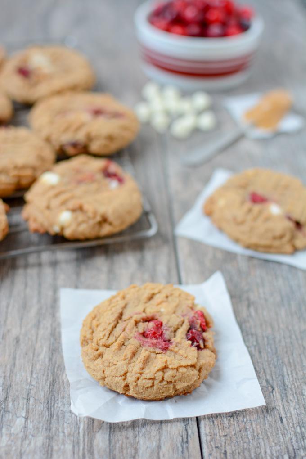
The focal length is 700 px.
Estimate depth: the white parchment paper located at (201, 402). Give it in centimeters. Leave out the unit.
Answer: 36.5
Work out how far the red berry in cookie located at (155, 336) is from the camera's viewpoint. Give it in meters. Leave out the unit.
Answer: 0.373
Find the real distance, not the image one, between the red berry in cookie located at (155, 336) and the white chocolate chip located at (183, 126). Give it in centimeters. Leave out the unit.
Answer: 21.2
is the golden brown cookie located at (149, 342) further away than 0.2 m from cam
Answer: yep
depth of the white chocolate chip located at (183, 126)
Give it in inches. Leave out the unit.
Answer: 21.1
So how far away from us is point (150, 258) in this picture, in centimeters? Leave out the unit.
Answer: 44.1
